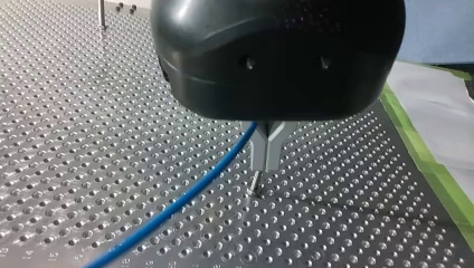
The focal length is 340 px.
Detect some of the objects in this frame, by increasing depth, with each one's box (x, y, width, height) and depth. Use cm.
- metal post: [248, 171, 15, 23], 38.8 cm
- green tape: [380, 84, 94, 167], 44.9 cm
- metal post: [98, 0, 8, 30], 66.6 cm
- white paper sheet: [388, 61, 86, 141], 71.5 cm

